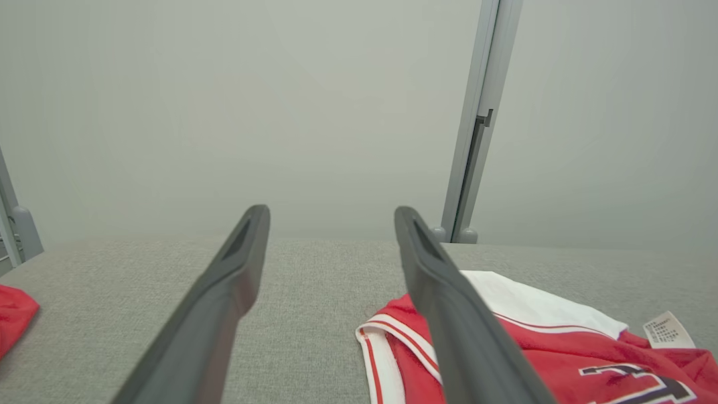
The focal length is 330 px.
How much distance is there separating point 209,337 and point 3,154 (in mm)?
974

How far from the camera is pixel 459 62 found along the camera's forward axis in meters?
0.609

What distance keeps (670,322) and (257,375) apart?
1.076 feet

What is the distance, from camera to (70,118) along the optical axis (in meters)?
0.628

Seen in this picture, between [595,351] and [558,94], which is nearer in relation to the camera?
[595,351]

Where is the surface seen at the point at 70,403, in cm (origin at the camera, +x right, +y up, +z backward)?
(-19.4, -13.6, -20.5)

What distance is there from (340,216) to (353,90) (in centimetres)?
27.0

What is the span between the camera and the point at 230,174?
0.687 meters

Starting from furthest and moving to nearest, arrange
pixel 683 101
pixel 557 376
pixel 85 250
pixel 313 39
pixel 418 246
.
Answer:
1. pixel 683 101
2. pixel 313 39
3. pixel 85 250
4. pixel 557 376
5. pixel 418 246

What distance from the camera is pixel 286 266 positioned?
36.9cm

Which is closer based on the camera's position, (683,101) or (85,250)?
(85,250)

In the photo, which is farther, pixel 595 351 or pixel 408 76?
pixel 408 76

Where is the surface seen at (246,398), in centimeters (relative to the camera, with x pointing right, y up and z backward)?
(-7.7, -13.3, -22.0)

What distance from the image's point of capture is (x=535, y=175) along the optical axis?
70.4 cm

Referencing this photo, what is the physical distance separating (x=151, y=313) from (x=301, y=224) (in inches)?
18.04

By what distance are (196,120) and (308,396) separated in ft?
1.925

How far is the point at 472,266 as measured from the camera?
393mm

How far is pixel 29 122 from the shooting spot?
2.060ft

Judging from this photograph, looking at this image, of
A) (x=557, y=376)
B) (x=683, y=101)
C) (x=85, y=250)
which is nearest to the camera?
(x=557, y=376)

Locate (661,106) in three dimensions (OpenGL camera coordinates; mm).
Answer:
(591, 186, -645)

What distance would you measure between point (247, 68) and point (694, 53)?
83.6cm

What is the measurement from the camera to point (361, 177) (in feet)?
2.282

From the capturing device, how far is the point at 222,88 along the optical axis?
0.615 metres
